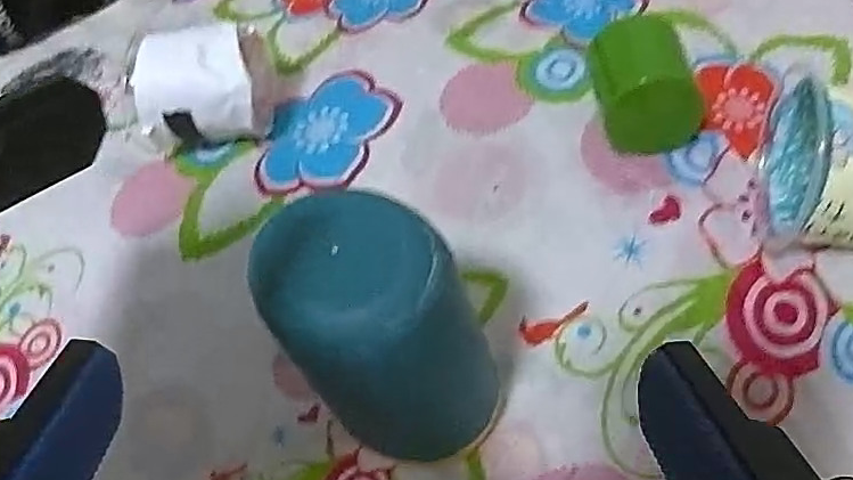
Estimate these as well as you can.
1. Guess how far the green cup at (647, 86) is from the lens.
29.2 cm
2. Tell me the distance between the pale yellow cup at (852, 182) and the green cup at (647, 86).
10.2 cm
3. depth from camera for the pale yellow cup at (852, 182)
21.7 cm
